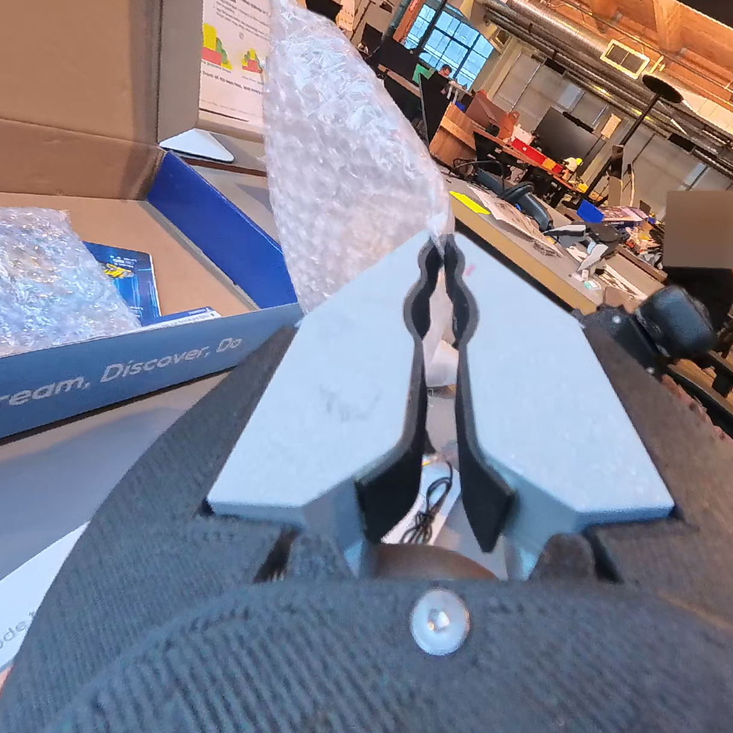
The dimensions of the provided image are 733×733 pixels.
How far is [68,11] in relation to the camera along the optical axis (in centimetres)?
37.6

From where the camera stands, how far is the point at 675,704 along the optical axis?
0.152 ft

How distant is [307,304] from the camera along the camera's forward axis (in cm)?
17.2

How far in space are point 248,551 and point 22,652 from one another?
23 mm

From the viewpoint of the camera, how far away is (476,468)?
7.3 cm

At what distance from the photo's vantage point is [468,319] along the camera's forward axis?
0.326ft

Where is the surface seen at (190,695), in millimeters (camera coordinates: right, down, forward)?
(-14, 29, 54)

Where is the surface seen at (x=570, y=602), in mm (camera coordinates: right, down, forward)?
(23, 24, 54)

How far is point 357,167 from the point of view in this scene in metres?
0.137

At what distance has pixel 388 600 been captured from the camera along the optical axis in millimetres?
57

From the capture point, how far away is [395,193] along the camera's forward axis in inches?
5.25

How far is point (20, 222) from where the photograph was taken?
1.073 feet

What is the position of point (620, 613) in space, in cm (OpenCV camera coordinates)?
(2.7, 2.5, 5.2)
